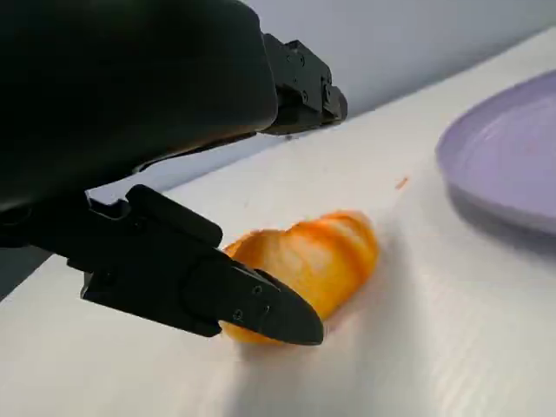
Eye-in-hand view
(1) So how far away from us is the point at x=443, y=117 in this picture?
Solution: 13.8in
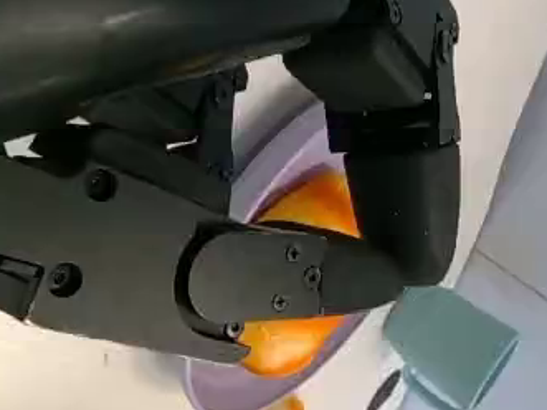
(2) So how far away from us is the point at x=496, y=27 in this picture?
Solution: 15.3in
